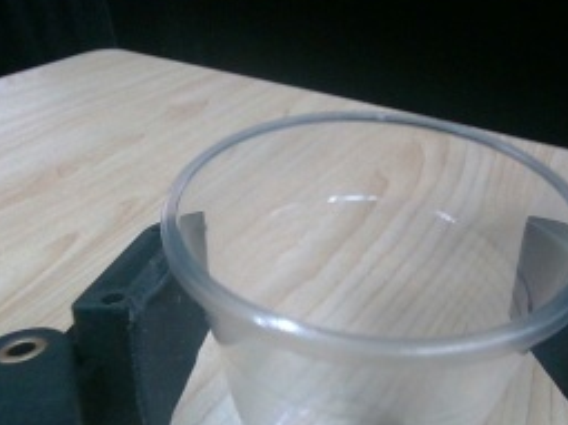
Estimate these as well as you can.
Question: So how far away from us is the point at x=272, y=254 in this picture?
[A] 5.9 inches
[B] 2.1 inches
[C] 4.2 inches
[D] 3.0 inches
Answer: C

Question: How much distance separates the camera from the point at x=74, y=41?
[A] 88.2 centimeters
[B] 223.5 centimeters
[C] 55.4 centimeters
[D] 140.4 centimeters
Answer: B

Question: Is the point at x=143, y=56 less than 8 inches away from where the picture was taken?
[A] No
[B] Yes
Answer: A

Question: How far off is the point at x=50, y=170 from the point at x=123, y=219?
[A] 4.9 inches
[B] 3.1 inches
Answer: B

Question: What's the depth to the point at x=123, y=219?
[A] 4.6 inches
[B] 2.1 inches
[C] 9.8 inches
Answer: C

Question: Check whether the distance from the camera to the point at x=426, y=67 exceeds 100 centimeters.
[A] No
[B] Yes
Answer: A

